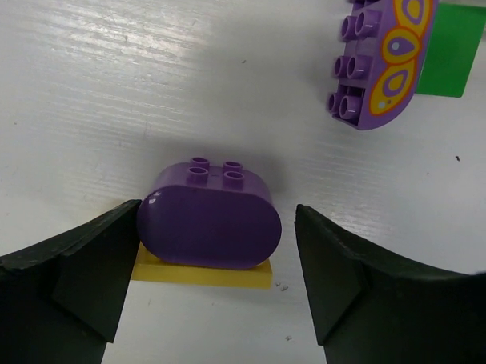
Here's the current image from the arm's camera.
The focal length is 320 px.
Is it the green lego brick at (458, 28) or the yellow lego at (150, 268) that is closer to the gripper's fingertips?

the yellow lego

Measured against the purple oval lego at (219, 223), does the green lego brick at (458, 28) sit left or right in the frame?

right

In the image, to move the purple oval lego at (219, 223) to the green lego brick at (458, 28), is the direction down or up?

up

